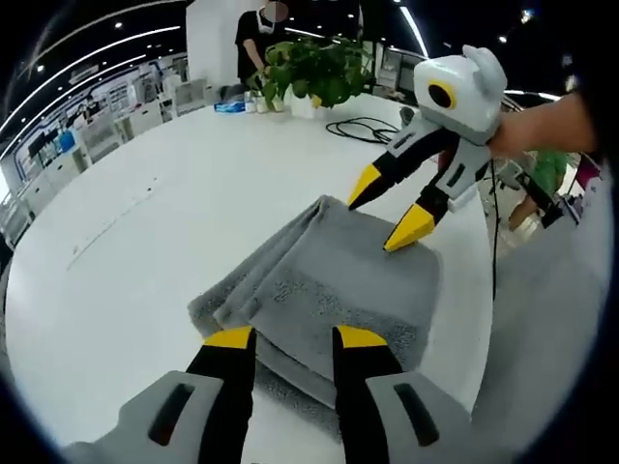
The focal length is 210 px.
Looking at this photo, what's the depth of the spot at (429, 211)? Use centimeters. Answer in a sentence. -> In camera coordinates, the spot at (429, 211) has a depth of 14.5 centimeters.
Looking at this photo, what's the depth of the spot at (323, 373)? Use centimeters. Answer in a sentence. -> In camera coordinates, the spot at (323, 373) has a depth of 12.2 centimeters.
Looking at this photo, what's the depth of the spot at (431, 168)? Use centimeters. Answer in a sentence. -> In camera coordinates, the spot at (431, 168) has a depth of 42.5 centimeters.
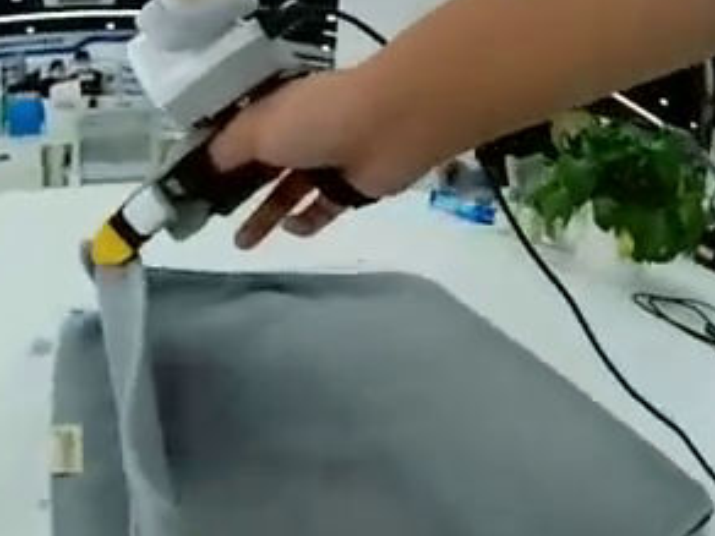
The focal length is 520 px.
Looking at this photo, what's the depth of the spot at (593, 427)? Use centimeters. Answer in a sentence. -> In camera coordinates, the spot at (593, 427) has a depth of 33.1 centimeters.
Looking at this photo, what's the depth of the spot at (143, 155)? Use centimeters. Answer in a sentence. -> In camera coordinates, the spot at (143, 155) has a depth of 250.9 centimeters.
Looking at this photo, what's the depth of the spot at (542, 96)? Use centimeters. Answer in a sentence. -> In camera coordinates, the spot at (542, 96) has a depth of 17.9 centimeters.
